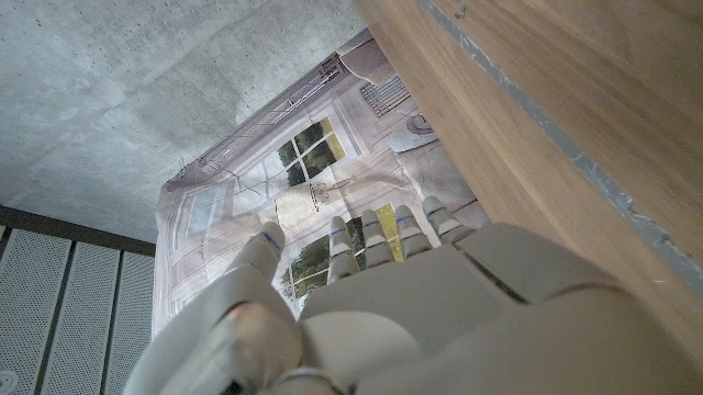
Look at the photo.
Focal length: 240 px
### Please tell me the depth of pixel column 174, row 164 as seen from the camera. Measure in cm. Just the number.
106.4

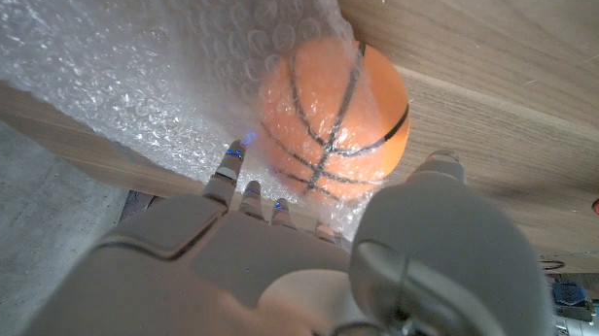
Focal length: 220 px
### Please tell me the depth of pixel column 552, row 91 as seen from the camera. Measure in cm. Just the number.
18.6

